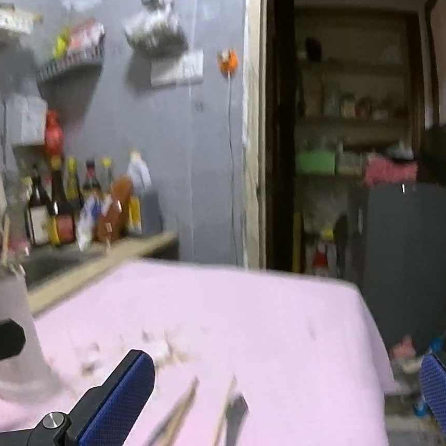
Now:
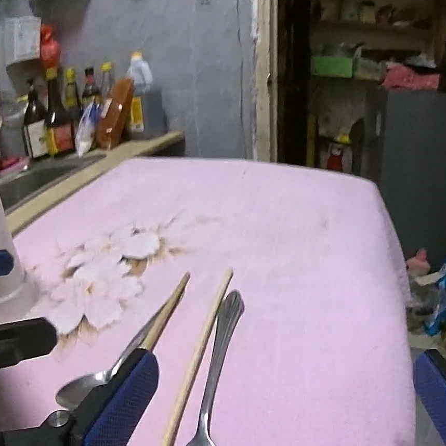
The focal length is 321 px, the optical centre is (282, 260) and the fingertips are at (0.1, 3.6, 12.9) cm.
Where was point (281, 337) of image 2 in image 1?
[281, 432]
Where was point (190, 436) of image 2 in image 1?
out of view
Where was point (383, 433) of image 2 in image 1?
out of view
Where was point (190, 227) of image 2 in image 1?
[194, 335]
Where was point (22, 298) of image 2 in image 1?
[46, 388]
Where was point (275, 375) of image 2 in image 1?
out of view
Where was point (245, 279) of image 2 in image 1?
[247, 384]
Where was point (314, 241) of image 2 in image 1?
[305, 350]
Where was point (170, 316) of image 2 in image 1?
[184, 415]
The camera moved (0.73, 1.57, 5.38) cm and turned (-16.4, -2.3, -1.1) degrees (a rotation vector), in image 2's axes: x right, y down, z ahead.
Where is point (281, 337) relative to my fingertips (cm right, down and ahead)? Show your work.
Same point in image 1: (281, 432)
Lens distortion: too large to triangulate
Depth by eye ≈ 20.9 cm
Right of the camera = (x − centre x) × depth ÷ focal length = (281 − 282) × 20.9 ÷ 321 = -0.1 cm
Down from the camera = (y − centre y) × depth ÷ focal length = (337 − 260) × 20.9 ÷ 321 = 5.0 cm
From the fingertips = (right, down, depth) − fingertips = (-0.1, 5.0, 20.9) − (0.1, 3.6, 12.9) = (-0.2, 1.4, 8.0) cm
Would closing now pinch that exact spot? no
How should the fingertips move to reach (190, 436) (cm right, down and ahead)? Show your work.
Same point in image 1: out of view, so can't triangulate
Depth by eye ≈ 14.6 cm
Right of the camera ≈ -4.9 cm
Down from the camera ≈ 9.3 cm
From the fingertips = (right, down, depth) − fingertips = (-4.9, 9.3, 14.6) − (0.1, 3.6, 12.9) = (-5.0, 5.7, 1.7) cm
Would closing now pinch that exact spot? no
